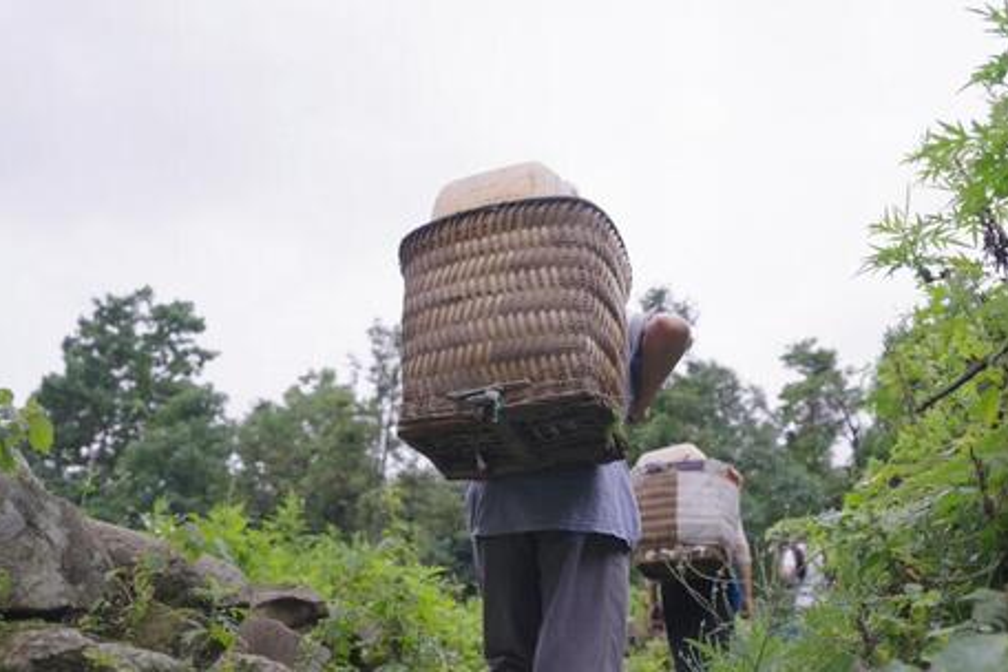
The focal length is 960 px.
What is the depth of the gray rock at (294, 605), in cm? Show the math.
Edge pixels: (254, 589), (323, 619)
Actual size ≈ 35.7 cm
Size in the image = √((323 - 254)² + (619 - 589)²) = 75 px
Depth = focal length × actual size / size in the image = 960 × 35.7 / 75 = 457.0 cm
